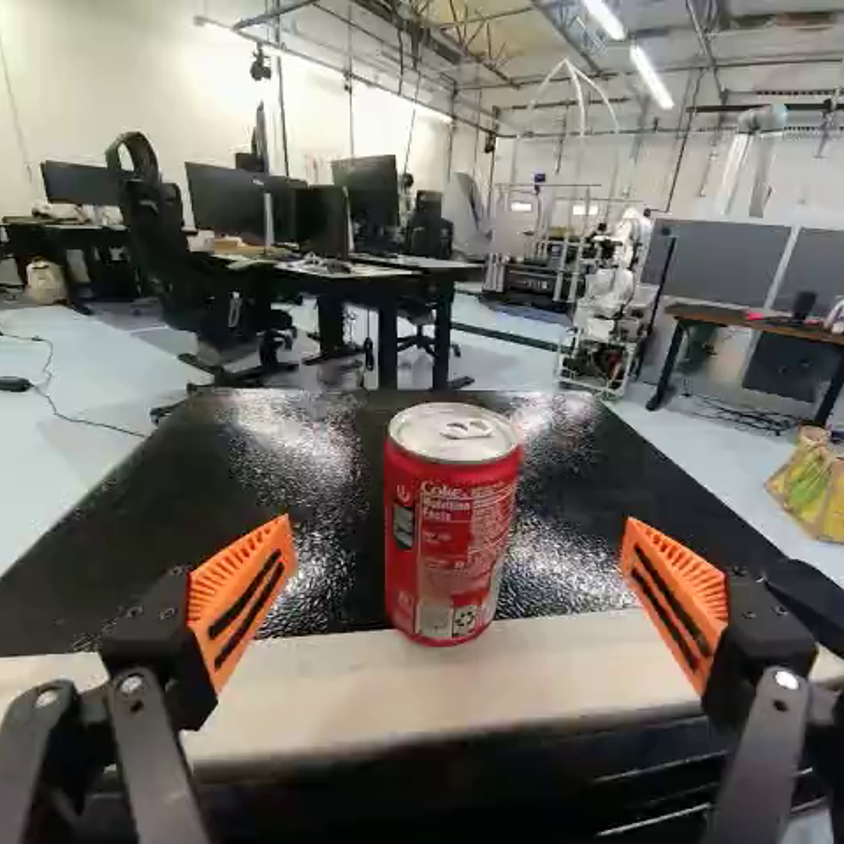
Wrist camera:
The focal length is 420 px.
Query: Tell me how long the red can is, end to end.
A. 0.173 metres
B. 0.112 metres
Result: B
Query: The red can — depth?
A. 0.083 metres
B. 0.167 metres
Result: B
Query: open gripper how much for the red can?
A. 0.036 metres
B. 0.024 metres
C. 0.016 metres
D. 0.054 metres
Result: D
